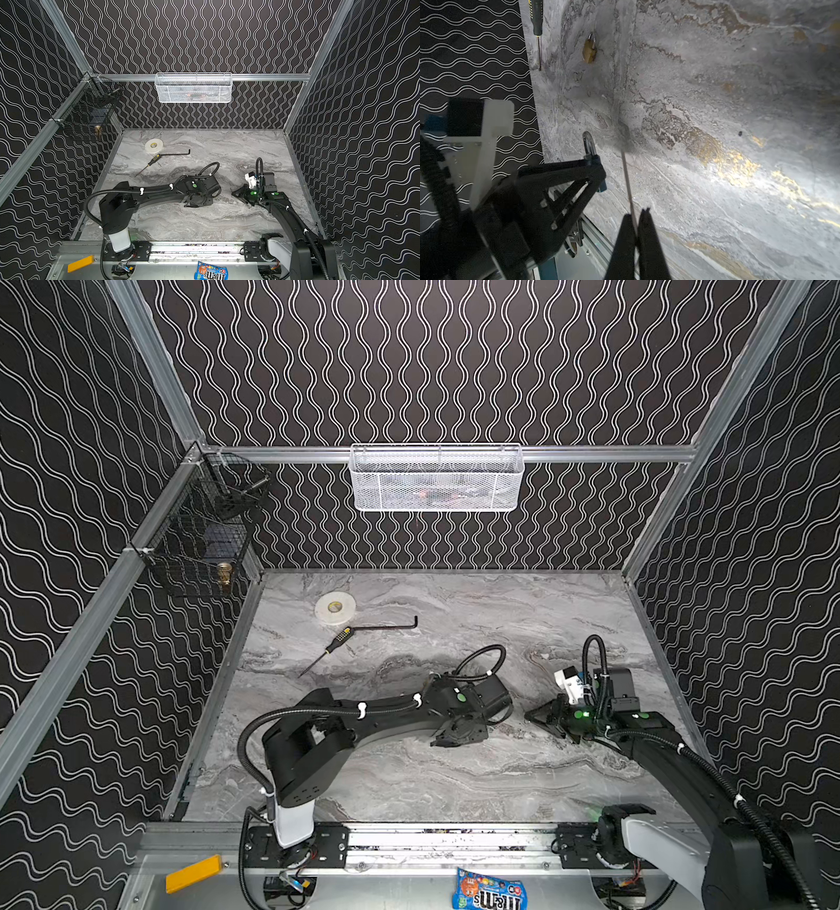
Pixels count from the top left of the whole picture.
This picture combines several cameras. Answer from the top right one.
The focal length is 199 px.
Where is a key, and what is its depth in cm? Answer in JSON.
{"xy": [626, 175], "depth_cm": 27.3}
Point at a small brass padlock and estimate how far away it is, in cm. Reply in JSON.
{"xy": [589, 47], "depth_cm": 28.3}
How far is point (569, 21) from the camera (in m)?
0.35
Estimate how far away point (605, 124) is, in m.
0.30
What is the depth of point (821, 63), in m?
0.10
